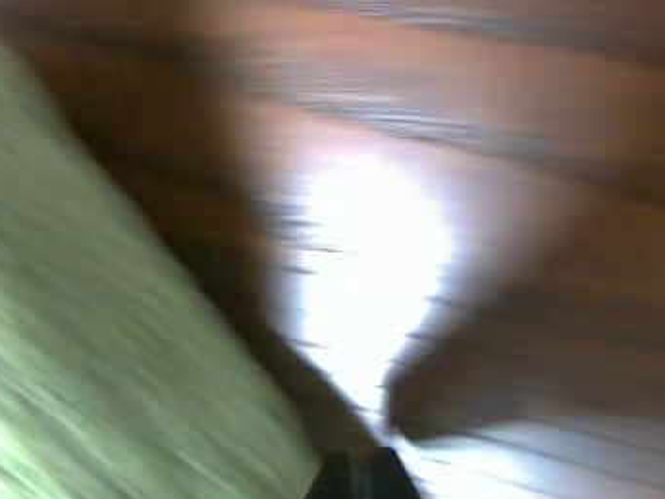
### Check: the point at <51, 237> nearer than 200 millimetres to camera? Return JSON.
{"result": true}

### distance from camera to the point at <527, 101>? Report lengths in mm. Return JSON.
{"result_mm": 77}

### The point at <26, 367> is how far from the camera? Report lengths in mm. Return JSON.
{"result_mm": 90}

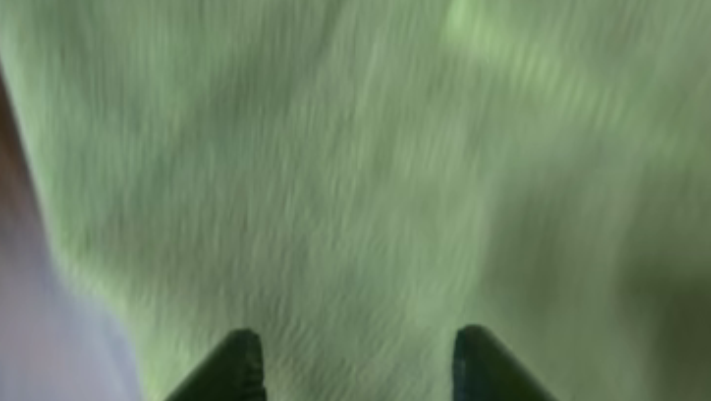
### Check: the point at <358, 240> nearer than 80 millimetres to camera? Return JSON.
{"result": false}

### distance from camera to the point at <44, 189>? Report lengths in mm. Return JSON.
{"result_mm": 175}

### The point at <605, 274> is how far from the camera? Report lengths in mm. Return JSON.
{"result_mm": 138}

